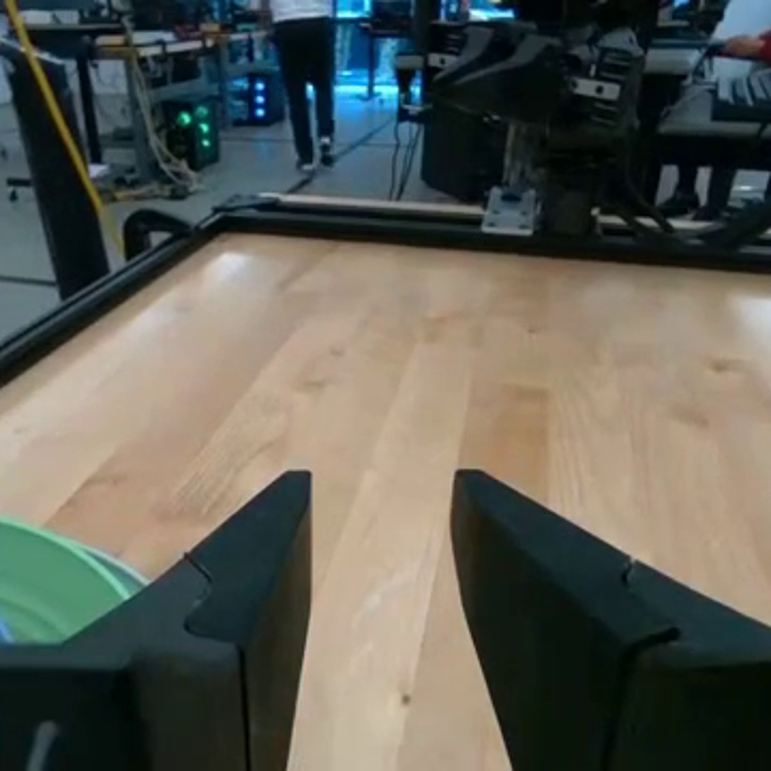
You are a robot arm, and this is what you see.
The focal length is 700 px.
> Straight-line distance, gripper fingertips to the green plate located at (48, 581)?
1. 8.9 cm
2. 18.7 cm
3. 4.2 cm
2.
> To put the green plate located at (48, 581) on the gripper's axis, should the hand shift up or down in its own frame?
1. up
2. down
2.
